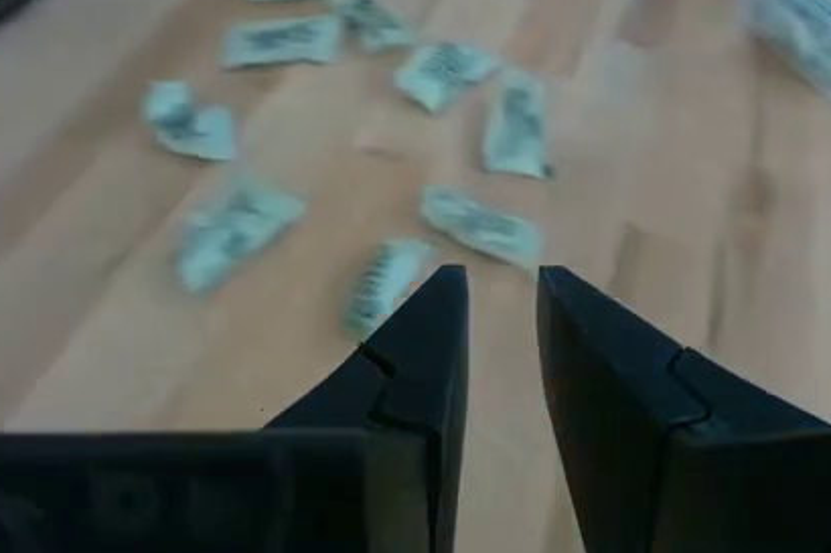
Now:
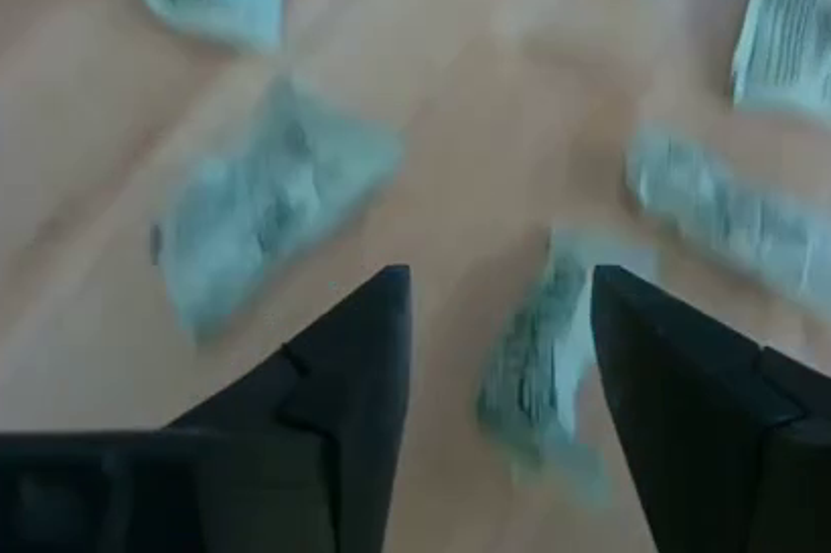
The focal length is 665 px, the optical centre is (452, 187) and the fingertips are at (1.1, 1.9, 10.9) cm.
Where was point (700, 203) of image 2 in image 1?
[459, 220]
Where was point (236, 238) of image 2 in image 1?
[214, 251]
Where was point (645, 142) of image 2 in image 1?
[432, 193]
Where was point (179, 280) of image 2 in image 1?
[187, 271]
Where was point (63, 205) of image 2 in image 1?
[121, 246]
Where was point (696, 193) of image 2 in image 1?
[457, 215]
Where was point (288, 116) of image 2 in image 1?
[240, 192]
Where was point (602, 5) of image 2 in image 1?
[414, 124]
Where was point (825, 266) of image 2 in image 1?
[524, 245]
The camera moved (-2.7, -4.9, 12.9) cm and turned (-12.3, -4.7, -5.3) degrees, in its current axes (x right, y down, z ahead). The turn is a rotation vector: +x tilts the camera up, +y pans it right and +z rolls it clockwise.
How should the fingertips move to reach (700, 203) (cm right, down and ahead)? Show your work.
In image 1: (459, 220)
Lens distortion: small
Corrected for the turn = (459, 220) rotated by (12.3, 4.7, 5.3) degrees = (518, 79)
Shift in x = 518 - 700 = -182 px
Pixels from centre = 518 - 452 = 66 px
Depth = (focal length * move right - pixels from centre * move ahead) / shift = (665 * (-2.7) - 66 * 12.9) / (-182) = (-1795.5 - 851.4) / (-182) = -2646.9 / (-182) = 14.5 cm
Right of the camera = (x - centre x) * depth / focal length = (700 - 452) * 14.5 / 665 = 5.4 cm
Down from the camera = (y - centre y) * depth / focal length = (203 - 187) * 14.5 / 665 = 0.3 cm
From the fingertips = (right, down, depth) - fingertips = (5.4, 0.3, 14.5) - (1.1, 1.9, 10.9) = (4.3, -1.6, 3.6) cm
Would closing now pinch that exact spot? no
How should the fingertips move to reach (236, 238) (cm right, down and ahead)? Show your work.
In image 1: (214, 251)
Lens distortion: small
Corrected for the turn = (214, 251) rotated by (12.3, 4.7, 5.3) degrees = (275, 89)
Shift in y = 89 - 238 = -149 px
Pixels from centre = 89 - 187 = -98 px
Depth = (focal length * move down - pixels from centre * move ahead) / shift = (665 * (-4.9) - (-98) * 12.9) / (-149) = (-3258.5 - (-1264.2)) / (-149) = -1994.3 / (-149) = 13.4 cm
Right of the camera = (x - centre x) * depth / focal length = (236 - 452) * 13.4 / 665 = -4.4 cm
Down from the camera = (y - centre y) * depth / focal length = (238 - 187) * 13.4 / 665 = 1.0 cm
From the fingertips = (right, down, depth) - fingertips = (-4.4, 1.0, 13.4) - (1.1, 1.9, 10.9) = (-5.5, -0.9, 2.5) cm
Would closing now pinch that exact spot? no
